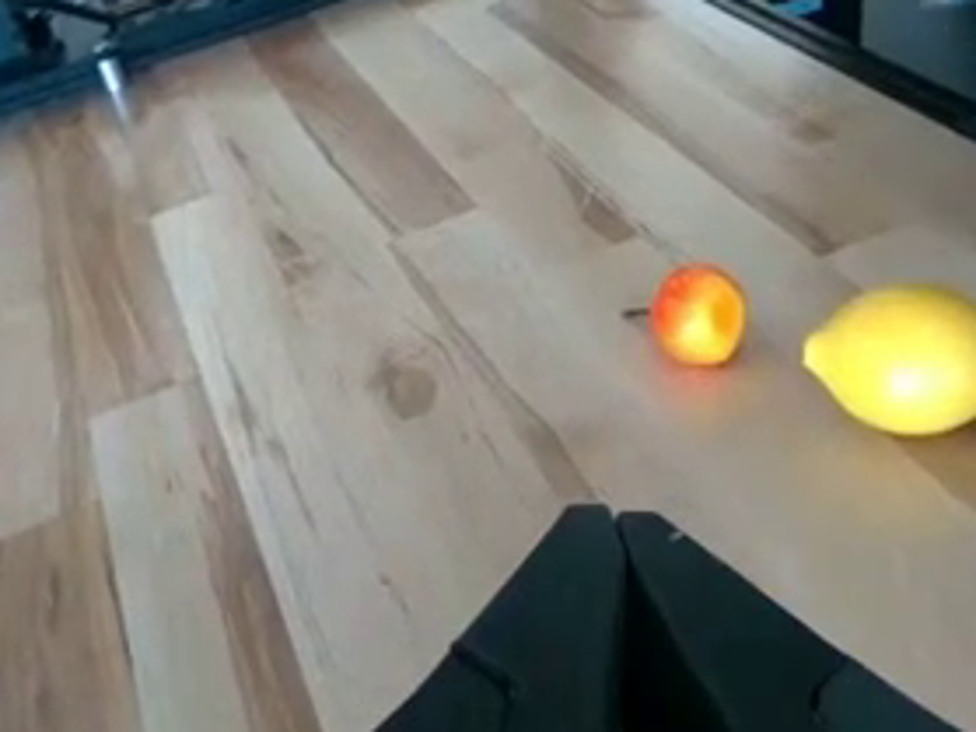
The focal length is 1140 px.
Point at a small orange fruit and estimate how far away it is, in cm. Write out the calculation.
Position in the image: (697, 316)
Edges: (699, 264), (699, 366)
Apparent size = 366 − 264 = 102 px
Actual size ≈ 3.3 cm
Distance = focal length × actual size / apparent size = 1140 × 3.3 / 102 = 36.9 cm
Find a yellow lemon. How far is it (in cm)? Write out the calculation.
Position in the image: (907, 355)
Edges: (861, 295), (971, 417)
Apparent size = √((971 − 861)² + (417 − 295)²) = 164 px
Actual size ≈ 4.6 cm
Distance = focal length × actual size / apparent size = 1140 × 4.6 / 164 = 32.0 cm
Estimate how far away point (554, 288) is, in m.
0.434
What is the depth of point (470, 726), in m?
0.066
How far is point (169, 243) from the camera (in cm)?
52.1
